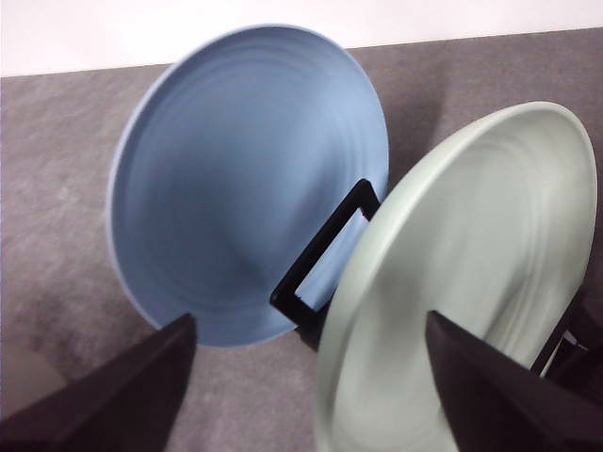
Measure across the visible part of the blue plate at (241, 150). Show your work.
Physical size ≈ 19.4 cm
Edges: (145, 318), (335, 43)
Size in pixels = √((335 - 145)² + (318 - 43)²) = 334 px
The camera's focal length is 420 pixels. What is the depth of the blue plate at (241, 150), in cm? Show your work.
Distance from the camera = focal length · physical size / size in pixels = 420 · 19.4 / 334 = 24.4 cm
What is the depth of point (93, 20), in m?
0.551
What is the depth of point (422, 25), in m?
0.434
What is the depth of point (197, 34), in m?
0.527
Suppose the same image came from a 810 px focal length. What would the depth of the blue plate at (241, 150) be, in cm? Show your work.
Distance from the camera = focal length · physical size / size in pixels = 810 · 19.4 / 334 = 47.0 cm
